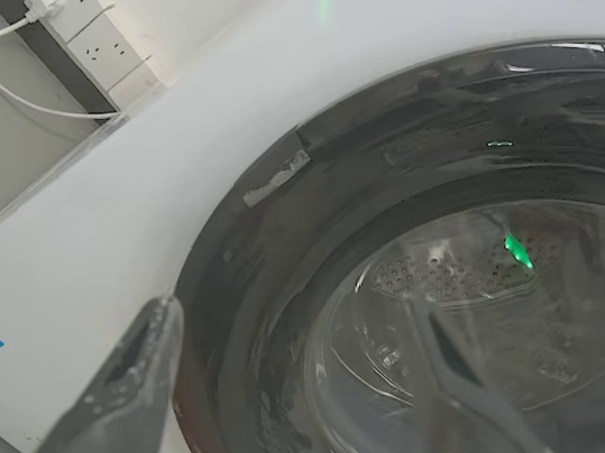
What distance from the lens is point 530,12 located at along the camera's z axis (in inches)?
11.02

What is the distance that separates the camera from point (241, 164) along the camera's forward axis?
1.134 ft

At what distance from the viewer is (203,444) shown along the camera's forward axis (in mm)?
425

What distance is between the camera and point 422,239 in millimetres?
371

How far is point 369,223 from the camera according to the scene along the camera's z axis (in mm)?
330

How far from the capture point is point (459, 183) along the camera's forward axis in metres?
0.309

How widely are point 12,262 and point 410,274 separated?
30.2 centimetres

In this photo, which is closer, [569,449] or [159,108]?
[159,108]

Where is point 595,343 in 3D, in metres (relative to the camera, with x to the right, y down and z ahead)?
(0.226, 0.090, 0.417)

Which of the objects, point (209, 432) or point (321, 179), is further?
point (209, 432)

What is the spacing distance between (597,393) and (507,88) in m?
0.296

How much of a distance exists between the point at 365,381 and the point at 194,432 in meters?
0.146

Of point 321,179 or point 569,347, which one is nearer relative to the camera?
point 321,179

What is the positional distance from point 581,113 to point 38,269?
0.380 metres

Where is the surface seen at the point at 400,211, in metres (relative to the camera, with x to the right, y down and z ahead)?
(0.056, -0.009, 0.323)

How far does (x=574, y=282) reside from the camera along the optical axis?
39.3 centimetres

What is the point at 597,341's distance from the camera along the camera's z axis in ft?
1.361

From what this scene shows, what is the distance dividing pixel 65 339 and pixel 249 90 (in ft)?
0.891

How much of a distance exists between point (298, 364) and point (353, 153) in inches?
6.95

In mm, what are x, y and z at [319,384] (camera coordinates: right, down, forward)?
(13, 124, 427)

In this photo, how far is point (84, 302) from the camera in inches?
16.85
